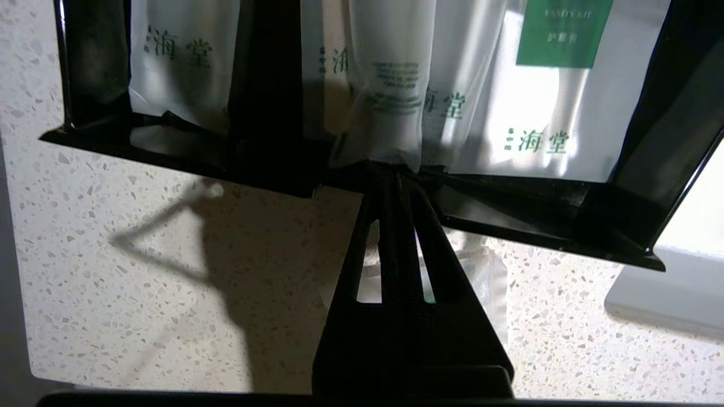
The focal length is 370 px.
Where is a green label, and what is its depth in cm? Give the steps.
Position in the image: (564, 23)
Opposite edges: (522, 30), (602, 34)
Span in the image = √((602 − 522)² + (34 − 30)²) = 80 px
Actual span ≈ 2.9 cm
Depth = focal length × actual span ÷ span in the image = 370 × 2.9 ÷ 80 = 13.4 cm
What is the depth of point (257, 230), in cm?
18.8
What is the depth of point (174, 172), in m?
0.177
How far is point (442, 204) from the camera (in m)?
0.136
